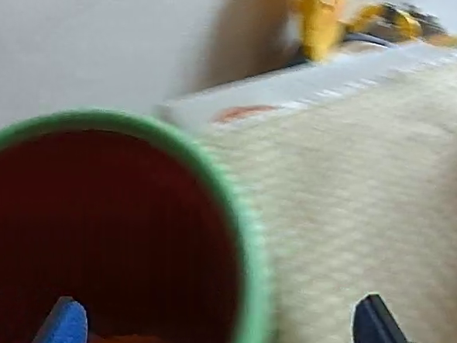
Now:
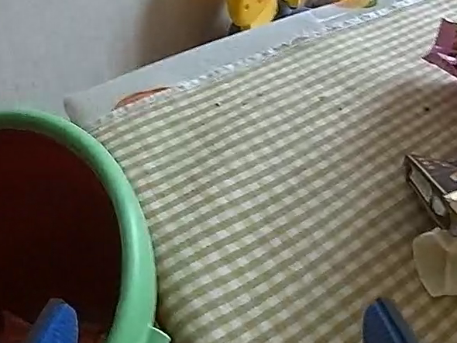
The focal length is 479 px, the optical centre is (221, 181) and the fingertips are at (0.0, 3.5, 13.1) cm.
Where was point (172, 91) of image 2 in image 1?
[273, 110]
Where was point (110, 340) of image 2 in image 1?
out of view
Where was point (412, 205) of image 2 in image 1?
out of view
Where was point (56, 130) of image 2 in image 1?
[159, 137]
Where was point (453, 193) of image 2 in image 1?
out of view
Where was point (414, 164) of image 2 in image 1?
out of view
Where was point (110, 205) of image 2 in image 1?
[216, 220]
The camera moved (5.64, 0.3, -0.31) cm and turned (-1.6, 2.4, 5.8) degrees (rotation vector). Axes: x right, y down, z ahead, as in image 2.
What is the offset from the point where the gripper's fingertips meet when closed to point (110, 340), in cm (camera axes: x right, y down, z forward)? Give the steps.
Match in image 1: out of view, so can't triangulate
Estimated depth ~ 21.4 cm
Right of the camera ~ -5.3 cm
Down from the camera ~ 7.5 cm
From the fingertips = (right, down, depth) - fingertips = (-5.3, 7.5, 21.4) - (0.0, 3.5, 13.1) = (-5.3, 4.0, 8.3) cm
Between the fingers? no
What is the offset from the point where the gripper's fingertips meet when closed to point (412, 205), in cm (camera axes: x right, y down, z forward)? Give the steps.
Match in image 1: out of view, so can't triangulate
Estimated depth ~ 28.6 cm
Right of the camera ~ 12.1 cm
Down from the camera ~ 1.5 cm
From the fingertips = (right, down, depth) - fingertips = (12.1, 1.5, 28.6) - (0.0, 3.5, 13.1) = (12.1, -2.0, 15.5) cm
Between the fingers? no
